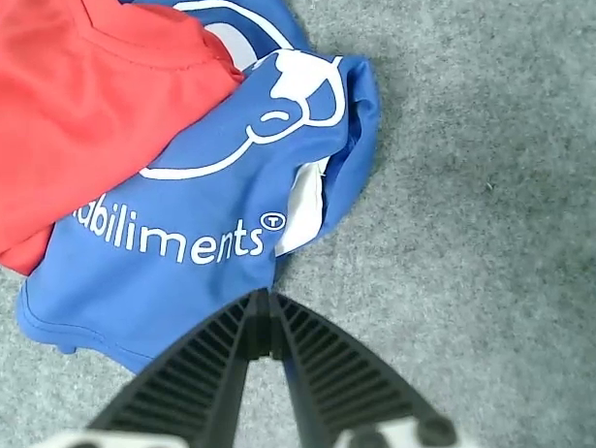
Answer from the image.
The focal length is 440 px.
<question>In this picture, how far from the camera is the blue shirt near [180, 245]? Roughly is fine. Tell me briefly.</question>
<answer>Somewhere near 19 centimetres.</answer>
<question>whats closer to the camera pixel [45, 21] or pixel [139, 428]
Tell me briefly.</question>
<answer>Pixel [139, 428].</answer>
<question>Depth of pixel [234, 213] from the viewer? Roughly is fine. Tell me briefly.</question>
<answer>Approximately 20 centimetres.</answer>
